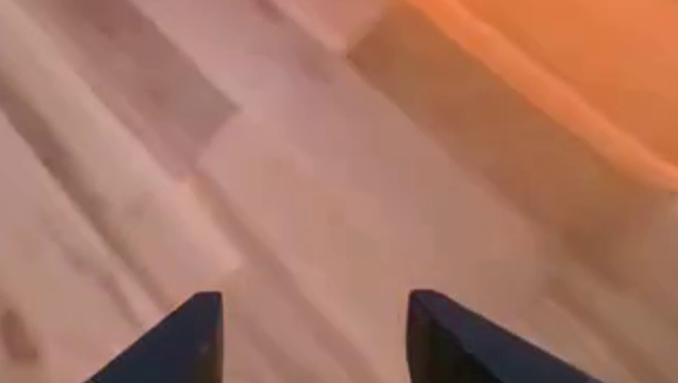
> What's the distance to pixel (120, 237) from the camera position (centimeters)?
30.4 centimeters
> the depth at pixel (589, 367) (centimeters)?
24.6 centimeters
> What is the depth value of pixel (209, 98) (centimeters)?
30.4 centimeters
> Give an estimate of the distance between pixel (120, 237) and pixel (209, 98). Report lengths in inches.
2.9 inches
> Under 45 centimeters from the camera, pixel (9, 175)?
yes
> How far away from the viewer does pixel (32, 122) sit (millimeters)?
329 millimeters
